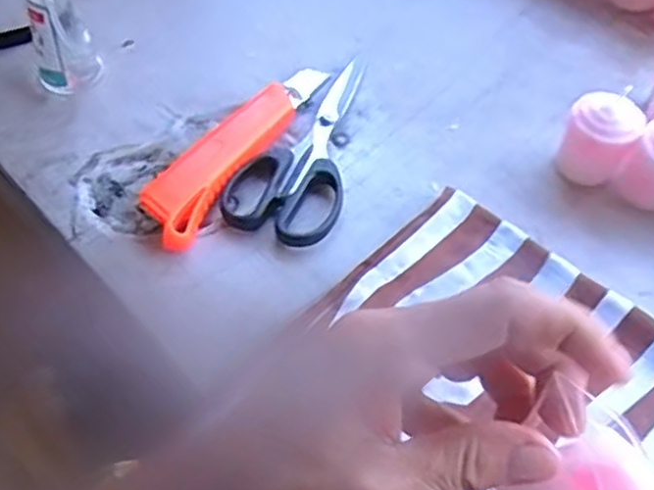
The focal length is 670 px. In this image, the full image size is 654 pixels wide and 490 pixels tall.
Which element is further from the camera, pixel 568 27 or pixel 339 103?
pixel 568 27

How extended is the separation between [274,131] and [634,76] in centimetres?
23.6

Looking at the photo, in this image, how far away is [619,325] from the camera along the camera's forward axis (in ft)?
1.084

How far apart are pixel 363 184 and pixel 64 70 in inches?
7.69

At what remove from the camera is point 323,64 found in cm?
44.0

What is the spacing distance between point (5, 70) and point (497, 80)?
0.315m

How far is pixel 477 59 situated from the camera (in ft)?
1.466

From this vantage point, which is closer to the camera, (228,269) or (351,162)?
(228,269)

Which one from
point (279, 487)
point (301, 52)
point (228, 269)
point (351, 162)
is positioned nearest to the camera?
point (279, 487)

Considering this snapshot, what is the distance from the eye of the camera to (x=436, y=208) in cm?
36.3

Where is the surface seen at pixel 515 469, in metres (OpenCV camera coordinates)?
(0.053, 0.064, 0.191)

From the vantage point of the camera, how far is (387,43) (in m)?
0.452

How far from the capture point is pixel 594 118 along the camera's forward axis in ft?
1.177

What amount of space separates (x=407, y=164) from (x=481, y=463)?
0.231m

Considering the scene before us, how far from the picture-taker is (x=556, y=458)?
19.1 centimetres

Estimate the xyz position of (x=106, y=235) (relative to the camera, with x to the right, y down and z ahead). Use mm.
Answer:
(-122, -5, 367)

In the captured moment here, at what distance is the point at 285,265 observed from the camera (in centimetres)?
35.7

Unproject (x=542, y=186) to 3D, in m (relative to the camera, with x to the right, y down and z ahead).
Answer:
(0.121, -0.032, 0.390)

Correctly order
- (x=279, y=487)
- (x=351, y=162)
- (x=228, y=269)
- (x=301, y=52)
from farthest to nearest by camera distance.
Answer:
(x=301, y=52) → (x=351, y=162) → (x=228, y=269) → (x=279, y=487)

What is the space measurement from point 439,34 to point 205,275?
231mm

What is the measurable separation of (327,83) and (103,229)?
0.165 m

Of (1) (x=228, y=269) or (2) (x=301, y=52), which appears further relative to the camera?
(2) (x=301, y=52)

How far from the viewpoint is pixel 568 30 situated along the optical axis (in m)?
0.465
